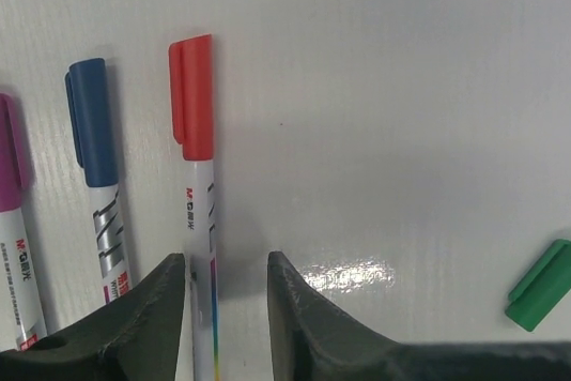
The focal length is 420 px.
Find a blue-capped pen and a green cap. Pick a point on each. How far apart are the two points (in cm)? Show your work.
Blue-capped pen: at (86, 79), depth ≈ 13.1 cm
Green cap: at (558, 270), depth ≈ 16.2 cm
Gap across the image ≈ 18.6 cm
Depth gap = 16.2 - 13.1 = 3.1 cm
Total distance = √(gap across the image² + depth gap²) = √(18.6² + 3.1²) = 18.9 cm
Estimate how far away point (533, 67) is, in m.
0.151
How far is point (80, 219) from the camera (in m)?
0.149
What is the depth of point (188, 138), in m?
0.138
